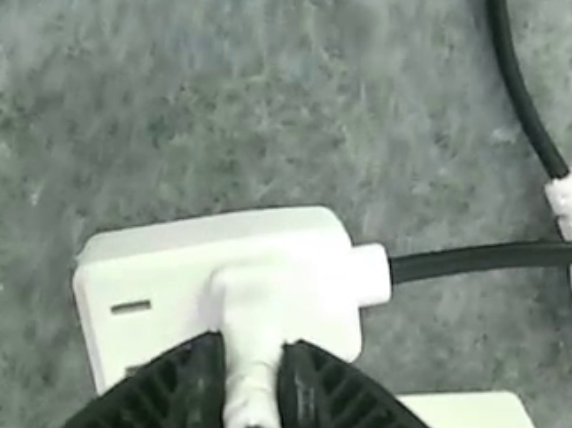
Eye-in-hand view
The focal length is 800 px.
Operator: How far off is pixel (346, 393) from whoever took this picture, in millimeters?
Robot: roughly 112 millimeters
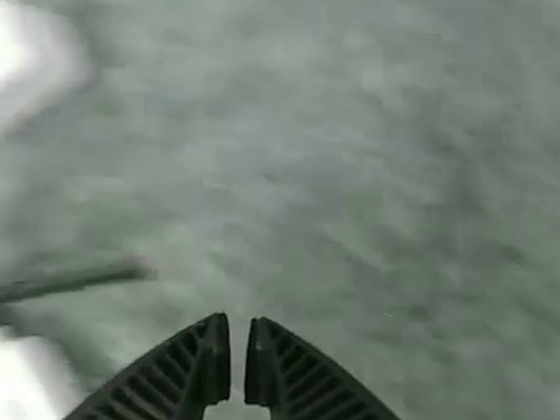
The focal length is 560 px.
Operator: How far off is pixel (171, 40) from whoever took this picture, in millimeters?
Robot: roughly 175 millimeters
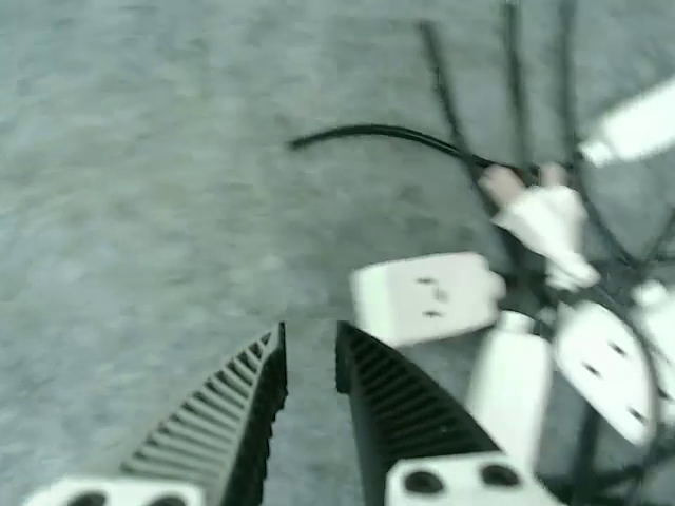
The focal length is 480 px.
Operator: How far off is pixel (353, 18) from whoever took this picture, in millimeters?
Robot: roughly 155 millimeters
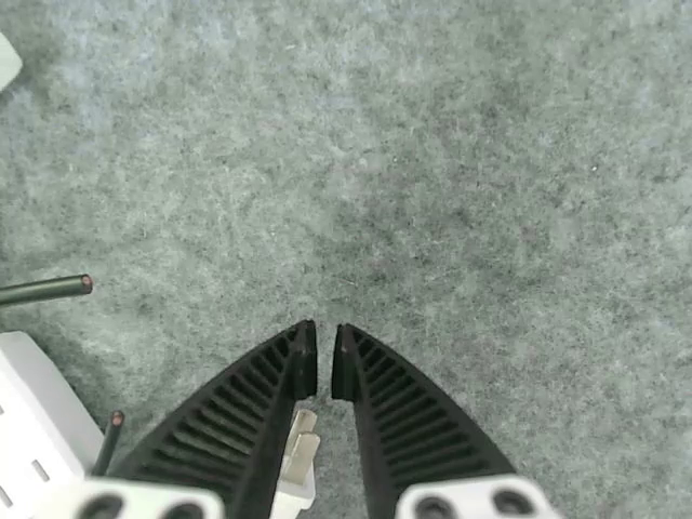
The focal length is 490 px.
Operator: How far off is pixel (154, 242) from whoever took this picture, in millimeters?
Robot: roughly 155 millimeters
